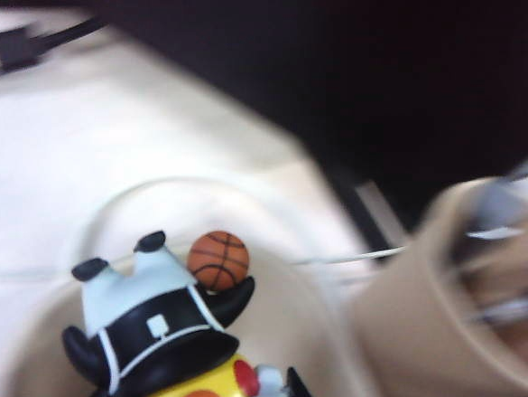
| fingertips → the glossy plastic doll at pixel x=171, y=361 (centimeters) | 1.8 |
